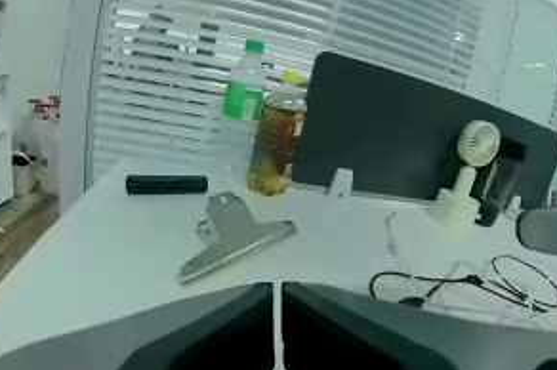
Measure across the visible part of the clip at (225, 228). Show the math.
True size ≈ 7.3 cm
Endpoints: (211, 198), (239, 258)
Size in pixels = √((239 − 211)² + (258 − 198)²) = 66 px
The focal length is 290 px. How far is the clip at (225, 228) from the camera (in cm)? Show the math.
Distance = focal length × true size / size in pixels = 290 × 7.3 / 66 = 32.1 cm
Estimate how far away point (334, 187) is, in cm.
52.1
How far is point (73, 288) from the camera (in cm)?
19.6
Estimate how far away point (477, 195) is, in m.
0.538
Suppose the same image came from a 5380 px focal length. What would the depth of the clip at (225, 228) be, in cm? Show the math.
Distance = focal length × true size / size in pixels = 5380 × 7.3 / 66 = 595.1 cm
